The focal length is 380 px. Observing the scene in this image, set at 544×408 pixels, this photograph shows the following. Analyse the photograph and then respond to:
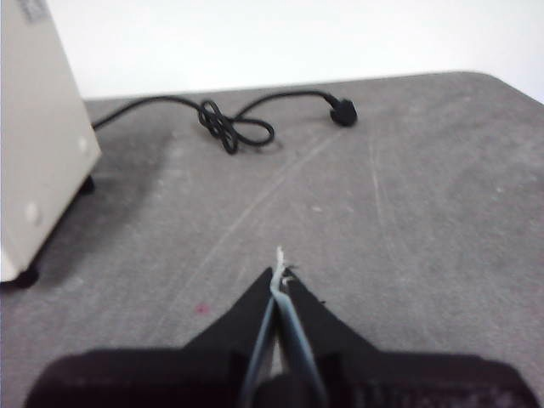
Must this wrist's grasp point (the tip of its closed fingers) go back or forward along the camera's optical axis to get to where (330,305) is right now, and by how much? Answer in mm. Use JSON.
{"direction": "forward", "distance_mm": 149}

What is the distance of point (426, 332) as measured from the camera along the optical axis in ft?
0.848

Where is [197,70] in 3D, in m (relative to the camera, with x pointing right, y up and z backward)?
(-0.147, 0.239, -0.696)

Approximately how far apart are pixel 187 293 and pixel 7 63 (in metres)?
0.212

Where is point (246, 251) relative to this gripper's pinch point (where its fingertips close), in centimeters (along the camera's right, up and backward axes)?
(-2.8, -1.7, -20.5)

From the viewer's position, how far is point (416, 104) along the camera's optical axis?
1.988ft

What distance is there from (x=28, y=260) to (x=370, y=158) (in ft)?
1.187

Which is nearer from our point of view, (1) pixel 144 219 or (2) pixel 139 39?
(1) pixel 144 219

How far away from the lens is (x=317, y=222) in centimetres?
36.7

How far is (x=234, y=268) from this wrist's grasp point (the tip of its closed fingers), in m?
0.193

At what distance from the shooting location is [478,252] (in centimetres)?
31.9

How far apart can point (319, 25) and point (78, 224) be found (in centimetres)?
50.5

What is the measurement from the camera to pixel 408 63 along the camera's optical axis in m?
0.708

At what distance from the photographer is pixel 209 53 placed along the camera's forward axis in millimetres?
679

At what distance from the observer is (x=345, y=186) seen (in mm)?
417

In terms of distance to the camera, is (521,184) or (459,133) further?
(459,133)

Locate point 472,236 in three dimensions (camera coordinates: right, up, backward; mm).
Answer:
(168, -30, -336)

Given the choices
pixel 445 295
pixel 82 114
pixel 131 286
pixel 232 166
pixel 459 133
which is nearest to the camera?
pixel 445 295

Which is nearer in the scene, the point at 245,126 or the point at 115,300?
the point at 115,300

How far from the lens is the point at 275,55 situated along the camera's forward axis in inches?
27.02

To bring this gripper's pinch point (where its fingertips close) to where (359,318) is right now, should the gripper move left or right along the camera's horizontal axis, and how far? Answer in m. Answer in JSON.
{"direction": "right", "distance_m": 0.057}

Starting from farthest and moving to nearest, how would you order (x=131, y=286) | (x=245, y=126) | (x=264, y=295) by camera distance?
(x=245, y=126) > (x=131, y=286) > (x=264, y=295)

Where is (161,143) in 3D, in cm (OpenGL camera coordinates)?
(-16.5, 8.4, -54.1)

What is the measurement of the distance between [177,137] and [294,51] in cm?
27.9

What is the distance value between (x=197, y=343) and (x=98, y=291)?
0.862ft

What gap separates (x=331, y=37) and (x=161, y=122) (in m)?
0.328

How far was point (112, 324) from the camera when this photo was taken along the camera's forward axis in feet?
0.917
